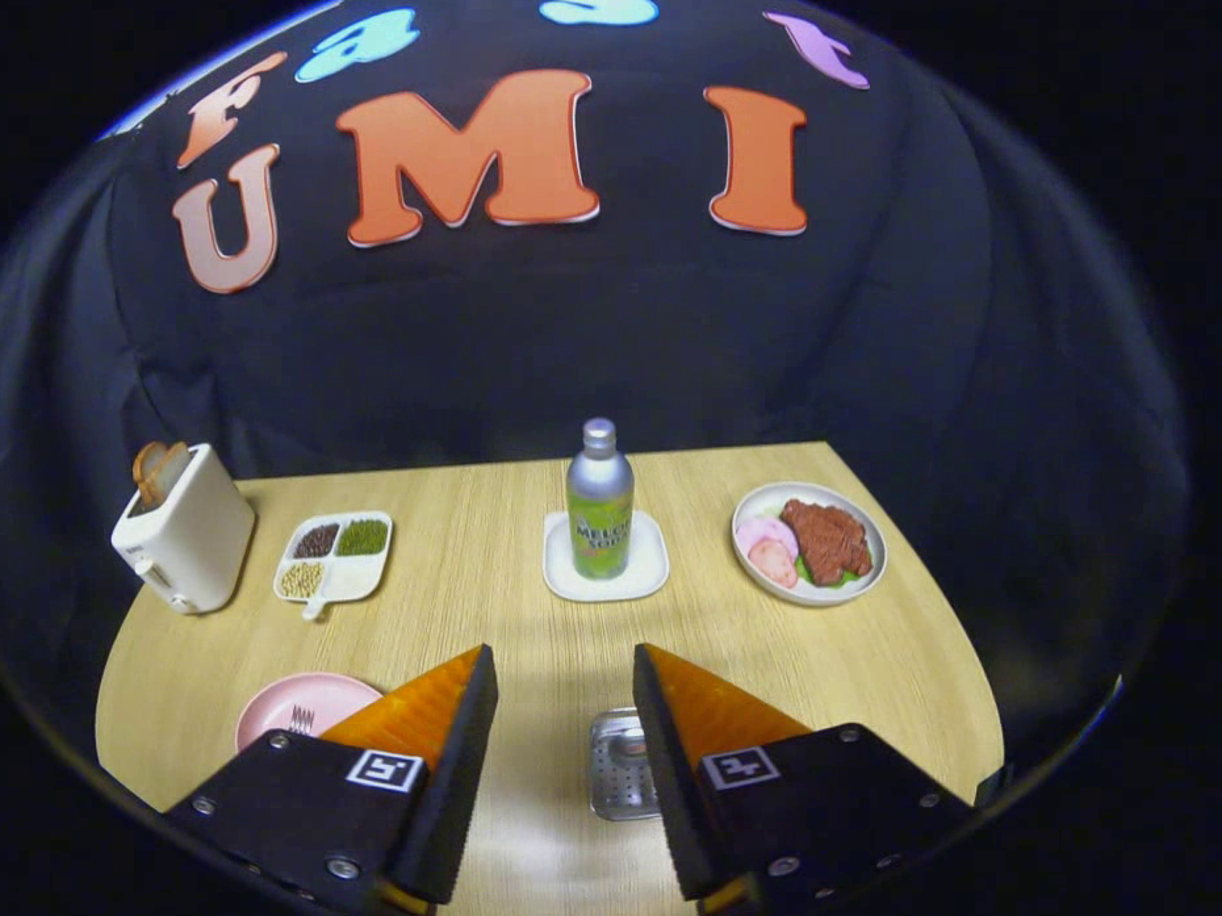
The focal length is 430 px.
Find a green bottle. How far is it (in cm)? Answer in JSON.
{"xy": [599, 503], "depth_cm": 37.4}
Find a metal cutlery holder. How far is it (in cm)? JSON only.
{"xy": [618, 764], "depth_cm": 26.0}
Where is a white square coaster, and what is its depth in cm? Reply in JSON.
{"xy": [649, 571], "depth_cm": 46.3}
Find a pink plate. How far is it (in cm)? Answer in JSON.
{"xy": [308, 695], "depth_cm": 31.9}
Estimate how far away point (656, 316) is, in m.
0.576
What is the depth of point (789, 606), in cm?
40.1
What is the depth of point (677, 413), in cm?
68.7
